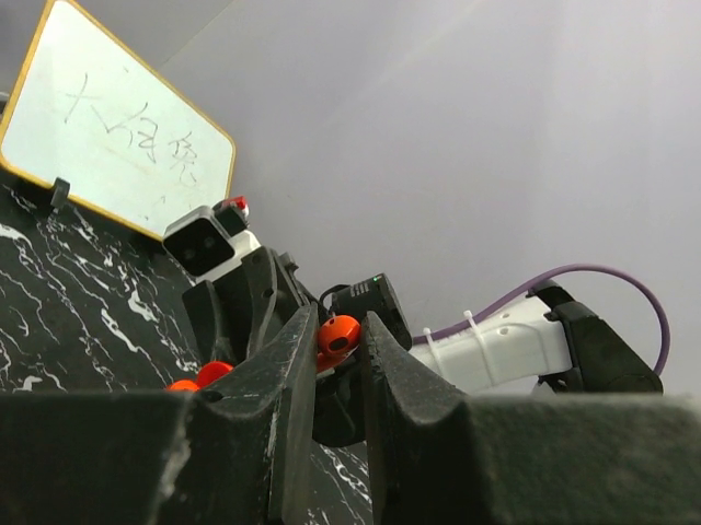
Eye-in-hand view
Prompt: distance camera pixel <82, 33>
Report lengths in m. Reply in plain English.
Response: It's about 0.462 m away.

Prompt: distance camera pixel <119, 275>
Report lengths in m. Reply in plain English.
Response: It's about 0.470 m away.

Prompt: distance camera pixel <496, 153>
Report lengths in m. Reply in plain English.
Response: It's about 0.663 m away.

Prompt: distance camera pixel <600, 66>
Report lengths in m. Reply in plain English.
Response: It's about 0.622 m away.

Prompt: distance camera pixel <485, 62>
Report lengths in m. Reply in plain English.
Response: It's about 0.643 m away.

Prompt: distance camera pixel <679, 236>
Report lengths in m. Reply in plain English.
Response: It's about 0.650 m away.

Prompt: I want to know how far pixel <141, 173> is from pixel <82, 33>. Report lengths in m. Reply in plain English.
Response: They're about 0.157 m apart.

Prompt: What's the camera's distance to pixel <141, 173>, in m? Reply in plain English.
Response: Close to 0.521 m.

